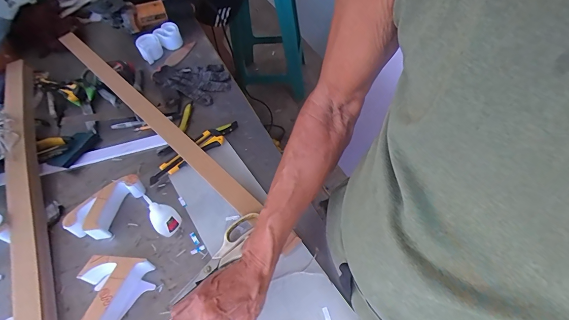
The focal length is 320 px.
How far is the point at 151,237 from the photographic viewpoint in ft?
1.848

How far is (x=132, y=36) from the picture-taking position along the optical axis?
0.934m

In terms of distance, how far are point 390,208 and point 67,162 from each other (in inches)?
25.93

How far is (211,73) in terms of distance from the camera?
811 millimetres

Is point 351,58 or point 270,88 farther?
point 270,88

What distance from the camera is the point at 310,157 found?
1.390ft

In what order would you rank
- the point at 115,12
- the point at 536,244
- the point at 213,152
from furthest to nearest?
the point at 115,12 → the point at 213,152 → the point at 536,244

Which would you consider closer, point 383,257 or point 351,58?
point 383,257

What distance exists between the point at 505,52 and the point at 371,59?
0.162 m

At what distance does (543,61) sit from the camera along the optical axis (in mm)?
164

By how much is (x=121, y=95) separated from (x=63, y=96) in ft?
0.561

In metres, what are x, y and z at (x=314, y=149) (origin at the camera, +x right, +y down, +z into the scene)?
(0.039, -0.014, 0.424)

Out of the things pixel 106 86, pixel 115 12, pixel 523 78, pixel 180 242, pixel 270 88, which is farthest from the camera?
pixel 270 88

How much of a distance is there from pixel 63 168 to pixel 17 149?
3.72 inches

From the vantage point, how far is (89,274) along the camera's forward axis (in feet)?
1.632

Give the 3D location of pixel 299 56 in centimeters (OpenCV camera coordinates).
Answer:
(8.7, -60.5, 186.0)

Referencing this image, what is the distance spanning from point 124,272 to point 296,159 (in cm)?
32.0

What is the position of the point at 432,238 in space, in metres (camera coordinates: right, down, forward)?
(0.123, 0.065, 0.265)

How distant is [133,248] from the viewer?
56.3 cm

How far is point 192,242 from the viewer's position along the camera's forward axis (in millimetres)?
554

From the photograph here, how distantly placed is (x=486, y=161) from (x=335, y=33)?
193 millimetres

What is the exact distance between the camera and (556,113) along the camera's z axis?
170 millimetres
